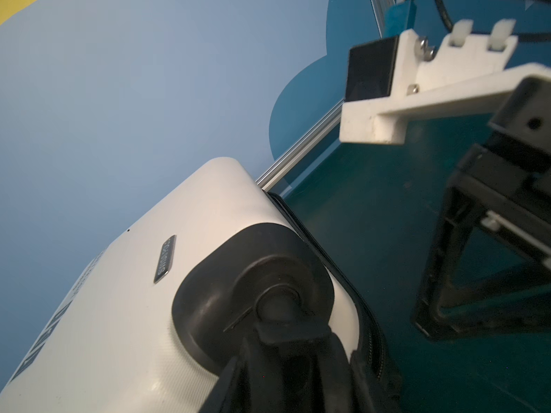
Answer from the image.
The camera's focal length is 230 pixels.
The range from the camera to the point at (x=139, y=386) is 9.3cm.
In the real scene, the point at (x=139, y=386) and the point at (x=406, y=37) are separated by 17.2cm, point to point.
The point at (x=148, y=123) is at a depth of 45.5cm.
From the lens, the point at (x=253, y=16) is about 46.2cm away.
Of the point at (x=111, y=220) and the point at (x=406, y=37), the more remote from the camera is the point at (x=111, y=220).
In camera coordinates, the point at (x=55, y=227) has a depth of 45.9cm.
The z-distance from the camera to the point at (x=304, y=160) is 56.4cm.
